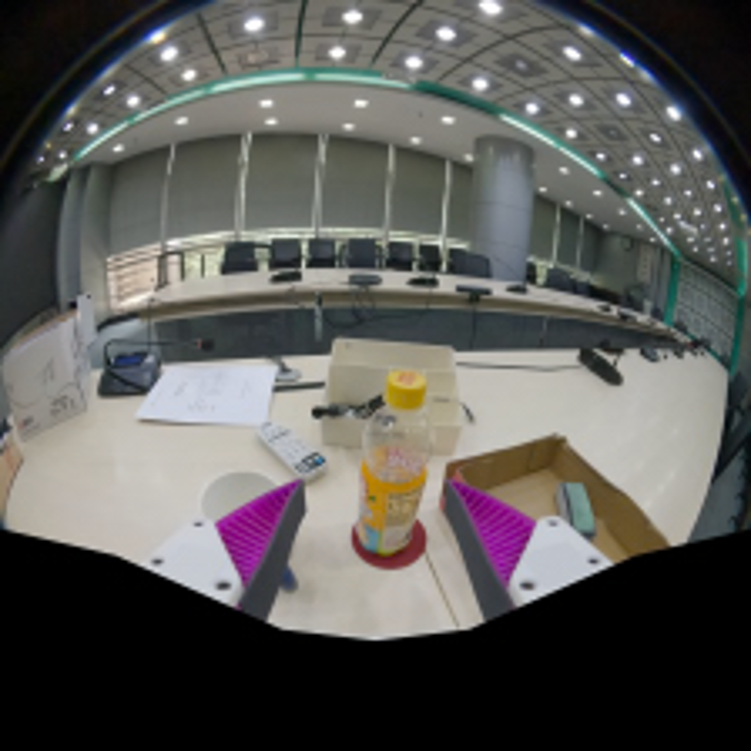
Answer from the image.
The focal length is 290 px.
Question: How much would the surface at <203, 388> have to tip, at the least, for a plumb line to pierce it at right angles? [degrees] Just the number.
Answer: 3

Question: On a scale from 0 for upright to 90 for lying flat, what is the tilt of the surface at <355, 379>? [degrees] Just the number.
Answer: 7

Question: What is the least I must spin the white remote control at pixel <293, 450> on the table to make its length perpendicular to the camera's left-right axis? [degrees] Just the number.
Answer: 50

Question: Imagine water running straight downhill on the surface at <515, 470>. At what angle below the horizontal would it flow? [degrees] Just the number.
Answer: 83

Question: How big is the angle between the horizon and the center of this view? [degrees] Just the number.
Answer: 27

